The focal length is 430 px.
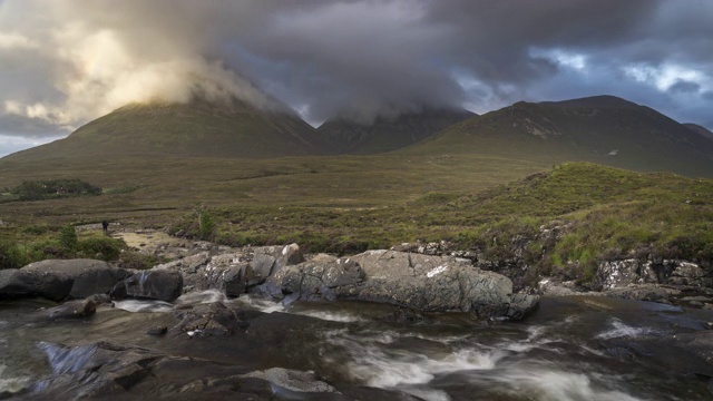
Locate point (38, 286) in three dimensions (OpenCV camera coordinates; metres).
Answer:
(-21.91, 5.95, 29.39)

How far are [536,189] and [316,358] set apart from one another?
2697 inches

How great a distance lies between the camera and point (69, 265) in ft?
105

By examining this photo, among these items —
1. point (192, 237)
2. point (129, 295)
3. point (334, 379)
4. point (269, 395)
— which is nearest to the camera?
point (269, 395)

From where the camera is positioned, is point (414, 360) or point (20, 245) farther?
point (20, 245)

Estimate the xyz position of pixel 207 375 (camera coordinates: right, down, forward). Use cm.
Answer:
(-569, 671, 1631)

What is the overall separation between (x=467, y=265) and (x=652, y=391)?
571 inches

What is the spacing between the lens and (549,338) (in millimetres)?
23234

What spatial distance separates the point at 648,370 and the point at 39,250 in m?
46.4

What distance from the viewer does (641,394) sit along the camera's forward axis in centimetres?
1681

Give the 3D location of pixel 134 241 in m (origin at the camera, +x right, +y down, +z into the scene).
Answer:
(-34.88, 6.38, 66.94)

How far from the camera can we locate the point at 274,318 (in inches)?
1044

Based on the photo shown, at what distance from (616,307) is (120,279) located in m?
35.5

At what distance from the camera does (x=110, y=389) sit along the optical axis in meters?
14.6

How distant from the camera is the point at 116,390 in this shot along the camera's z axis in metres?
14.7

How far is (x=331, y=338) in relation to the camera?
23.3m

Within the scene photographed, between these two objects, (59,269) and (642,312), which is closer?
(642,312)

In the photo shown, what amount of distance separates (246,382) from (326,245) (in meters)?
39.1

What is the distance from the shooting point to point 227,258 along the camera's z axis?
38.2 metres

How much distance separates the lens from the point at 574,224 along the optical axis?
4138cm

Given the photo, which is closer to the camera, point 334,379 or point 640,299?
point 334,379

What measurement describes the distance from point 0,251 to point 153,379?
97.1 feet

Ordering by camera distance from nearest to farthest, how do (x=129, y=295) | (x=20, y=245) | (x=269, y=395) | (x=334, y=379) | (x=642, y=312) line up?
(x=269, y=395) < (x=334, y=379) < (x=642, y=312) < (x=129, y=295) < (x=20, y=245)
